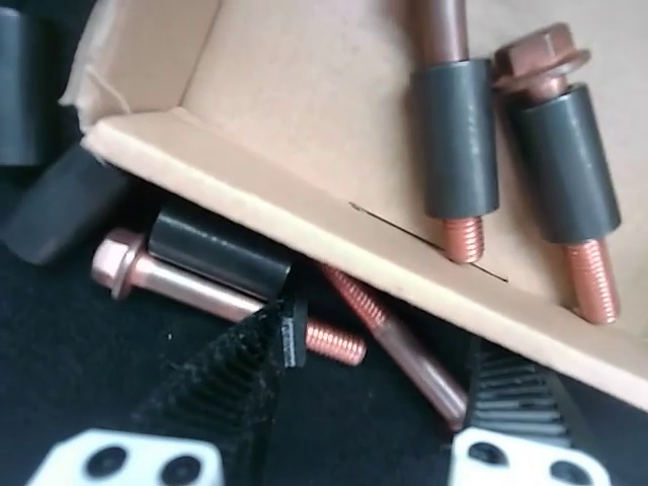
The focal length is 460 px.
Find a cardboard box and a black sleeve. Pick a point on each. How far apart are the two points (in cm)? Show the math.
Cardboard box: at (305, 228), depth ≈ 9.1 cm
Black sleeve: at (218, 248), depth ≈ 12.1 cm
Difference in the image plane ≈ 2.6 cm
Depth difference = 12.1 − 9.1 = 3.0 cm
Total distance = √(difference in the image plane² + depth difference²) = √(2.6² + 3.0²) = 4.0 cm
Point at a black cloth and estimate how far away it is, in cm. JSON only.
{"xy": [61, 354], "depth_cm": 13.5}
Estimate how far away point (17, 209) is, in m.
0.114
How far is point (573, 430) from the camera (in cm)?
8.3
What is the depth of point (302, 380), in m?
0.138
